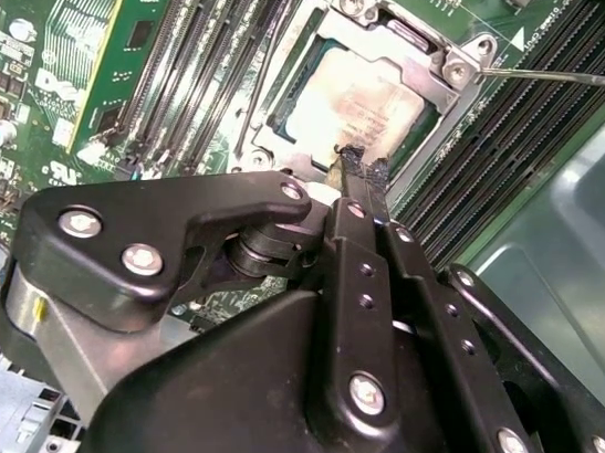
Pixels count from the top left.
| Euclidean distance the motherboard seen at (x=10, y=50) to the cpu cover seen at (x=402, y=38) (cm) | 15 |
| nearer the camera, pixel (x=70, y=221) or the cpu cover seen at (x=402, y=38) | pixel (x=70, y=221) |
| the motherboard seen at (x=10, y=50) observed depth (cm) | 16 |
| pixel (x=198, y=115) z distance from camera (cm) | 17 |
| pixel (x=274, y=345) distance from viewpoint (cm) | 7 |
